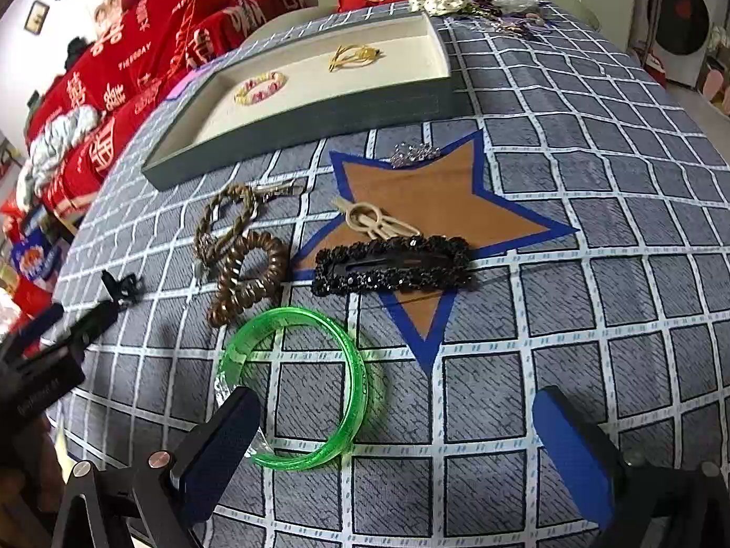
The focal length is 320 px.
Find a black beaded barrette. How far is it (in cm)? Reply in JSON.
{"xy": [405, 264], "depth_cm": 15.5}
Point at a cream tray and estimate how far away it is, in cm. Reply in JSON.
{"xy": [405, 86], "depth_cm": 18.1}
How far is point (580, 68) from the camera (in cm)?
22.7
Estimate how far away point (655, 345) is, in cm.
11.7
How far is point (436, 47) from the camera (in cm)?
23.3
